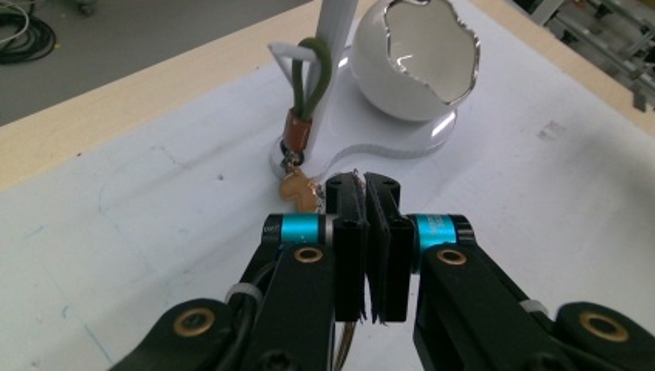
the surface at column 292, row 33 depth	17.7 in
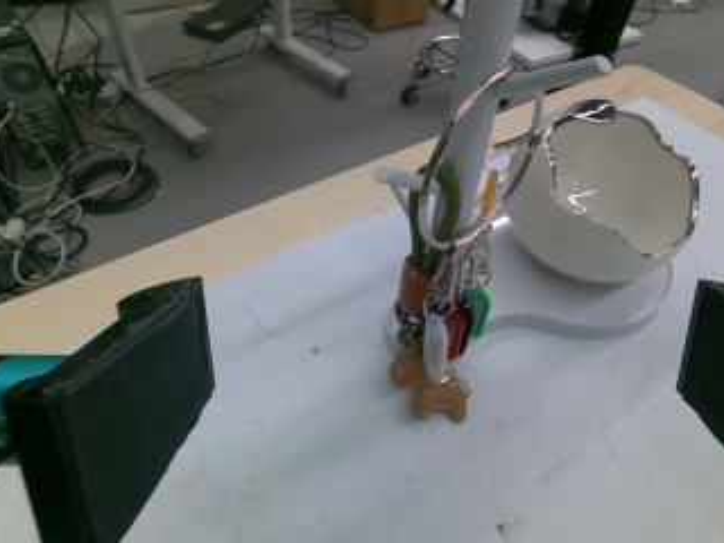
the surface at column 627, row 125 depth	13.9 in
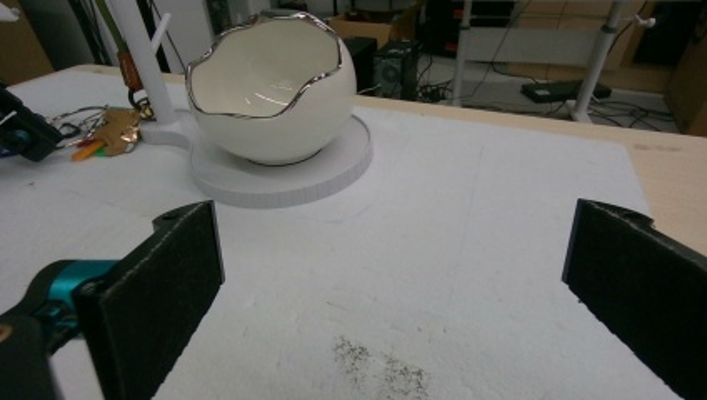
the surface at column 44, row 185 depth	12.7 in
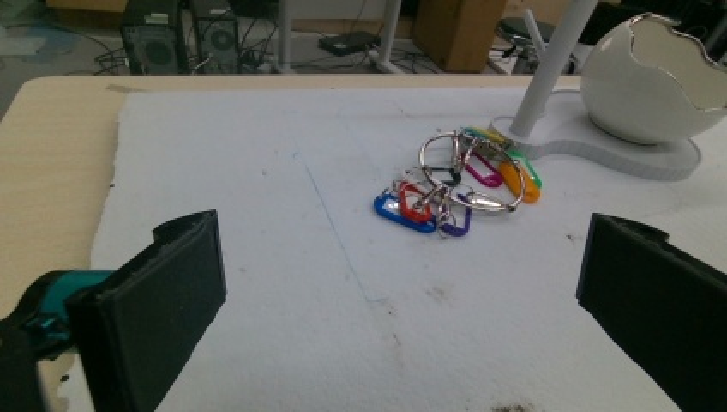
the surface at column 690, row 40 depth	15.3 in
